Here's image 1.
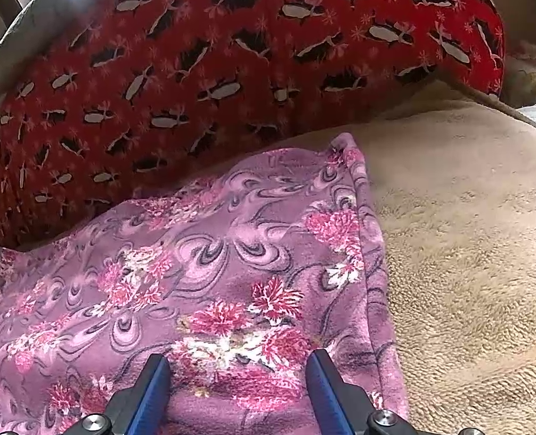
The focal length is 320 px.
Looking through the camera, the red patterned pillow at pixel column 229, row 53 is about 33.0 centimetres away.
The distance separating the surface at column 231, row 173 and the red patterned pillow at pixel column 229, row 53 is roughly 19.4 centimetres.
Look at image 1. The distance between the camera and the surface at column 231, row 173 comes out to 22.1 centimetres.
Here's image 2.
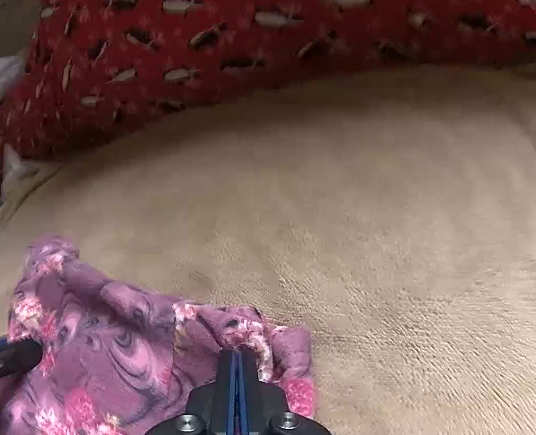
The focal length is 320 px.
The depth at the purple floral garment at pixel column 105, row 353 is 11.6 centimetres.
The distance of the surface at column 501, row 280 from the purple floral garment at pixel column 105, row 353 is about 17.2 centimetres.
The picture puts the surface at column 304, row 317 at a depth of 12.4 centimetres.
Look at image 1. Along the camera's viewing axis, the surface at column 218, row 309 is 12.9 centimetres out.
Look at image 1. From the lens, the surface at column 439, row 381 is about 8.7 centimetres away.
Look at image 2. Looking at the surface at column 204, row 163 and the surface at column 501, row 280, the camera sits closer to the surface at column 501, row 280.
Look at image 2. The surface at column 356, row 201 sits 15.6 centimetres from the camera.
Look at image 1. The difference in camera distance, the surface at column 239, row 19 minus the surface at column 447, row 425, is 23.3 centimetres.
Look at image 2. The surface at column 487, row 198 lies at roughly 13.1 centimetres from the camera.
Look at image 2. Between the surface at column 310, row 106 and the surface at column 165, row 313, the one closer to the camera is the surface at column 165, row 313.
